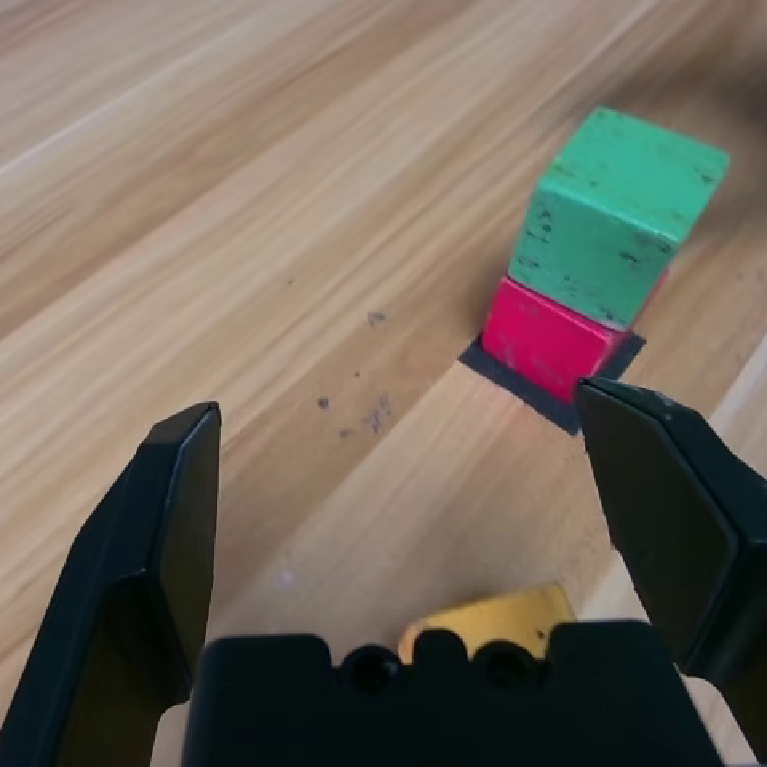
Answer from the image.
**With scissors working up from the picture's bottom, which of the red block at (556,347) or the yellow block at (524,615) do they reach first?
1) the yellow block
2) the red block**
1

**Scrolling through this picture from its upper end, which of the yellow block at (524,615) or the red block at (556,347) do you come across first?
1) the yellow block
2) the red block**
2

